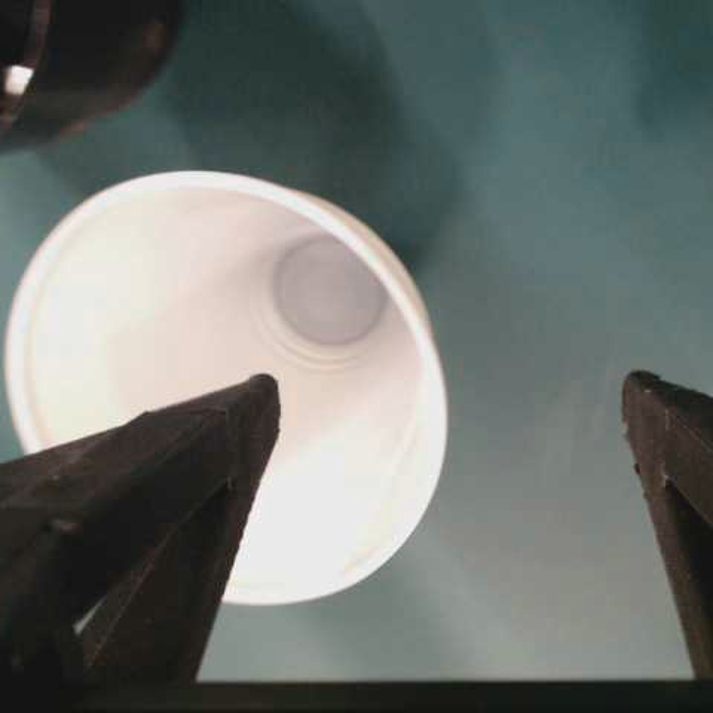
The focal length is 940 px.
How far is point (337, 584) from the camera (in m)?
0.18
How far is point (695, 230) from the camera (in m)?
0.22
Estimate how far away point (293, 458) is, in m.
0.21
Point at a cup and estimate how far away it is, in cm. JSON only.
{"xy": [210, 370], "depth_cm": 21.8}
